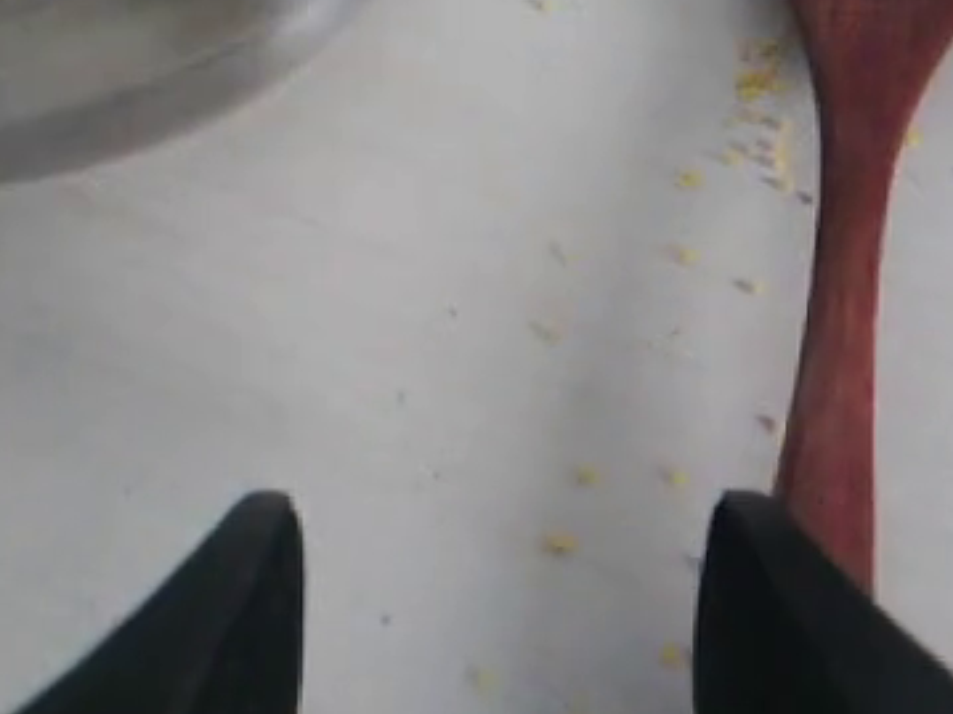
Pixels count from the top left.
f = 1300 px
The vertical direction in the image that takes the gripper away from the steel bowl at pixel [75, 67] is down.
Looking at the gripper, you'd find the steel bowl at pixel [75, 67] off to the left in this shot.
